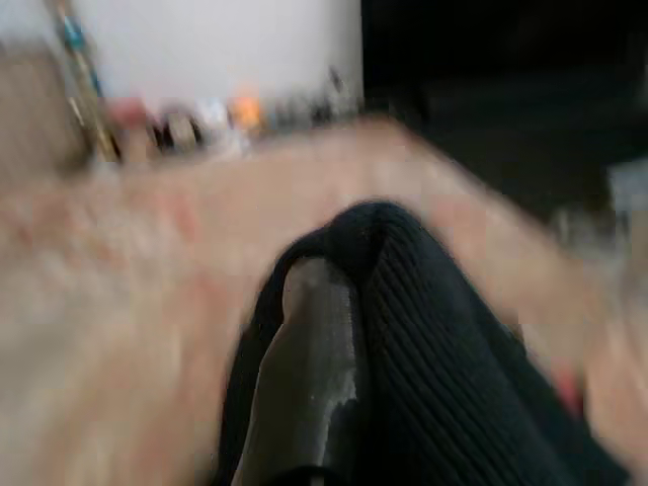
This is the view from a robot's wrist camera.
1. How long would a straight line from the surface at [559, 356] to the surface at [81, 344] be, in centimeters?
Estimated: 37.3 cm.
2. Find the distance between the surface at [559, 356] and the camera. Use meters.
0.286 m.
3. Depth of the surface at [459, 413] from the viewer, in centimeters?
Somewhere near 5.9 cm.
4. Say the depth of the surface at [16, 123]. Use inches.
Around 34.2 in.
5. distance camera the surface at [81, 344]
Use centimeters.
Around 34.7 cm.
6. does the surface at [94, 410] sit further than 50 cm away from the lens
nope
